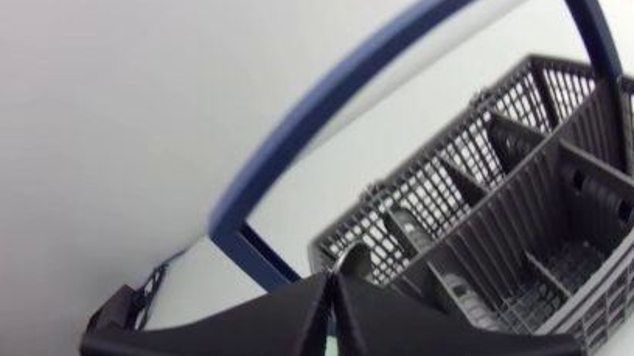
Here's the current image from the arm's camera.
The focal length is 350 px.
Operator: I want to know how far the point at (457, 235) is from the point at (544, 34).
(A) 1.83m
(B) 0.88m
(C) 0.42m
Robot: (C)
Operator: I want to know how far the point at (73, 193) is from the point at (297, 111).
(A) 0.07m
(B) 0.74m
(C) 0.16m
(D) 0.34m
Robot: (B)
Operator: I want to know how far the point at (480, 277) is from the point at (204, 251).
(A) 0.38m
(B) 0.58m
(C) 0.25m
Robot: (B)
Operator: Is it the point at (191, 10) or the point at (297, 111) that's farther from the camera?
(A) the point at (297, 111)
(B) the point at (191, 10)
Robot: (B)
Operator: From where this photo was taken, how far away is the point at (480, 277)?
(A) 0.37m
(B) 0.73m
(C) 0.09m
(D) 0.18m
Robot: (D)
Operator: Camera-wise, the point at (544, 34) or the point at (457, 235), which is closer?
(A) the point at (544, 34)
(B) the point at (457, 235)
Robot: (B)
